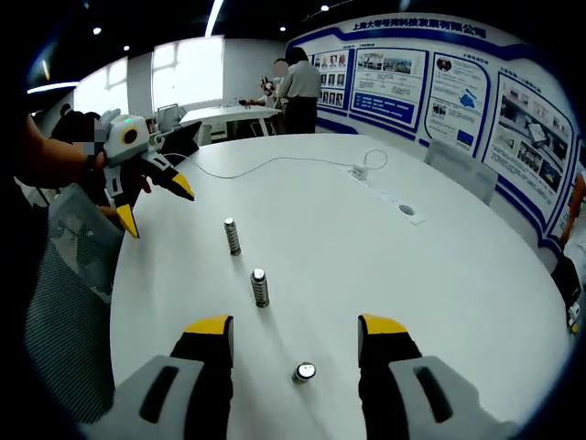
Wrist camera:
What is the depth value of the point at x=312, y=324?
Around 19.6 cm.
Looking at this photo, would you say the point at x=422, y=346 is nearer to the camera than the point at x=374, y=114? True or false?
True.
What's the camera's distance to the point at x=309, y=174?
Around 49.6 cm.
